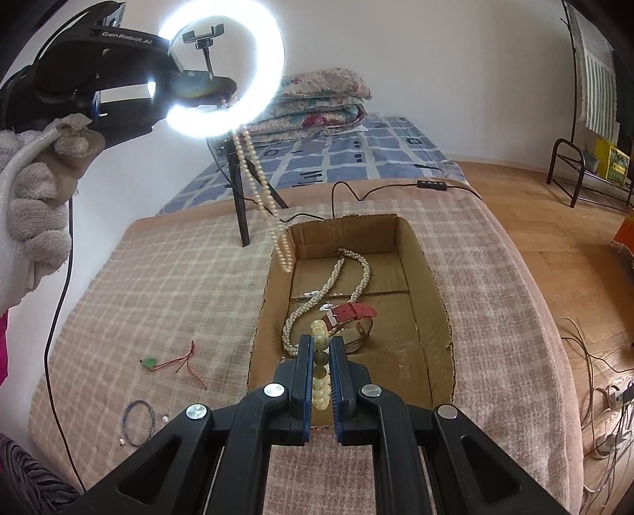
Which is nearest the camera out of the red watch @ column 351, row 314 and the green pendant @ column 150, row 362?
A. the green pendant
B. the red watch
B
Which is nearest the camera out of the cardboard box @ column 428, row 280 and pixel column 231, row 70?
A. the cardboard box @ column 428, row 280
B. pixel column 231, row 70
A
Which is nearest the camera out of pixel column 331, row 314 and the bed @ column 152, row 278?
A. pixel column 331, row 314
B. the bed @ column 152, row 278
A
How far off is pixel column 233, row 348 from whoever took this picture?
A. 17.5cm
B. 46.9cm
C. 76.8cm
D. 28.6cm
D
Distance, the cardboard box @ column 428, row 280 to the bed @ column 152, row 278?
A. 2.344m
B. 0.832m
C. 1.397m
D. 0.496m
D
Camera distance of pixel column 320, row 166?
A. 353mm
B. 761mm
B
